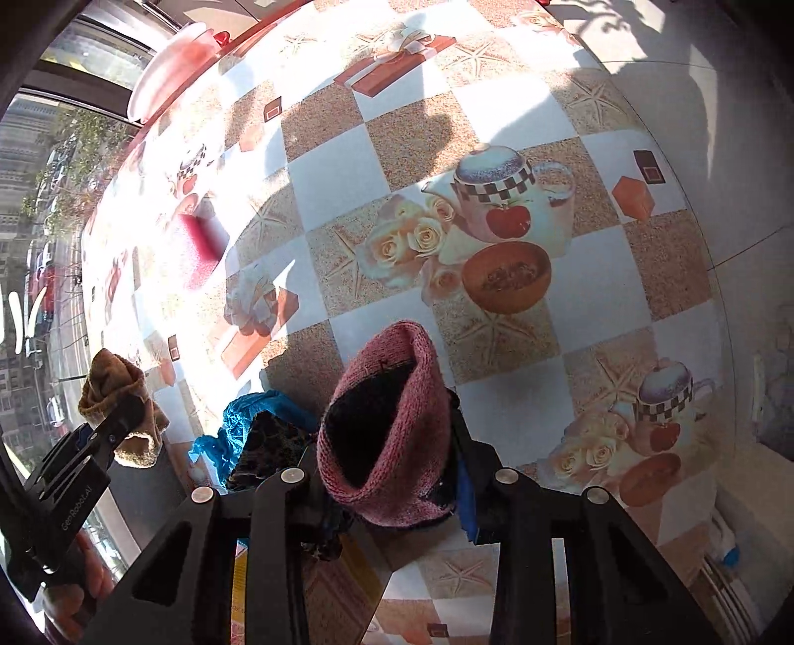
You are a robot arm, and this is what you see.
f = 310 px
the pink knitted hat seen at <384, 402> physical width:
4 cm
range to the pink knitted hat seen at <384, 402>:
9 cm
